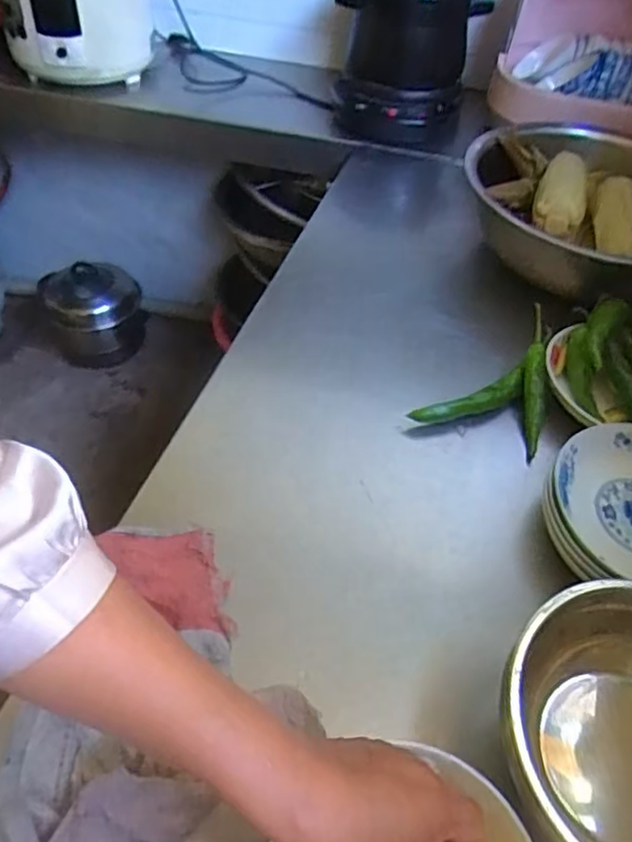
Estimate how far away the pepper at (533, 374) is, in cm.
67.9
